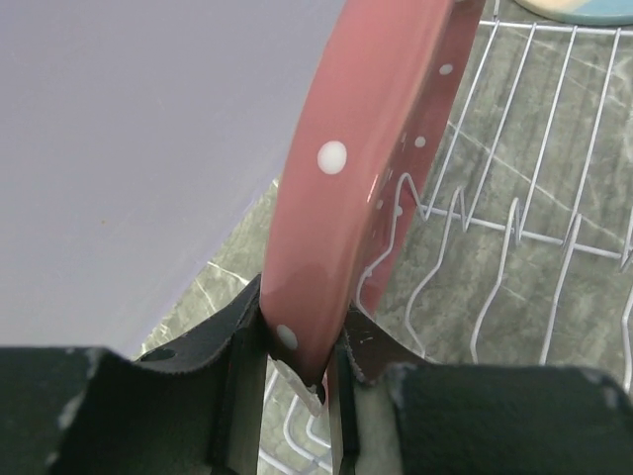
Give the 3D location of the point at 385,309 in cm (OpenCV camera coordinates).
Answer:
(5.1, 5.0, 28.0)

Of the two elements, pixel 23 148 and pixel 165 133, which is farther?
pixel 165 133

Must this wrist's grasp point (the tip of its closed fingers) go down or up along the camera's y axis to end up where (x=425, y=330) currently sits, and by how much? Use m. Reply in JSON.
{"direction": "down", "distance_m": 0.045}

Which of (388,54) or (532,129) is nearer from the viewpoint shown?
(388,54)

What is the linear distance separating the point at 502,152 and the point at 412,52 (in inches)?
10.34

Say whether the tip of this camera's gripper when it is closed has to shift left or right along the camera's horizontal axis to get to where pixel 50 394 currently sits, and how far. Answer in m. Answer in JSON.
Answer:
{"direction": "left", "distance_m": 0.016}

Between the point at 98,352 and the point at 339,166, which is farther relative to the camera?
the point at 339,166

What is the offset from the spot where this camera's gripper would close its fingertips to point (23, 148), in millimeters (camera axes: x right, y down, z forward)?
(-140, -63, 42)

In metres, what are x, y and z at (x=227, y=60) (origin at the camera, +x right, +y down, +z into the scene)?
(-0.059, -0.120, 0.259)

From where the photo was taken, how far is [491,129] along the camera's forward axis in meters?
0.315

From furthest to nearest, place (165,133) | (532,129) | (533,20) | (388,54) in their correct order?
(533,20) → (532,129) → (165,133) → (388,54)

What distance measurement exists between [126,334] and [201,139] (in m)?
0.167

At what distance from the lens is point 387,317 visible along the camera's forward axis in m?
0.277

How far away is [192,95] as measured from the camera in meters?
0.252

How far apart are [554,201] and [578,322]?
8.8 centimetres

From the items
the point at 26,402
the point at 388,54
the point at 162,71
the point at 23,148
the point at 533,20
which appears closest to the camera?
the point at 26,402

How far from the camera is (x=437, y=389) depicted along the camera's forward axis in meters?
0.032

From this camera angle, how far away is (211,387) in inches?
2.56

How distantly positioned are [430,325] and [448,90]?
6.01 inches

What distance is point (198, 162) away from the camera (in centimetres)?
28.2

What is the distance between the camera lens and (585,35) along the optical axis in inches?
12.85

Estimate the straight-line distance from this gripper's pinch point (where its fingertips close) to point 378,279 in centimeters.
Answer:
8.3

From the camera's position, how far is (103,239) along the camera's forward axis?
25.3cm

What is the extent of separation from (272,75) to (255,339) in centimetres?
24.2

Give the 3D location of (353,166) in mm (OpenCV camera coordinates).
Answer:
(8, -16, 82)

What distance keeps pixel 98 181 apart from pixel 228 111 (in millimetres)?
102

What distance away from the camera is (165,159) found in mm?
260
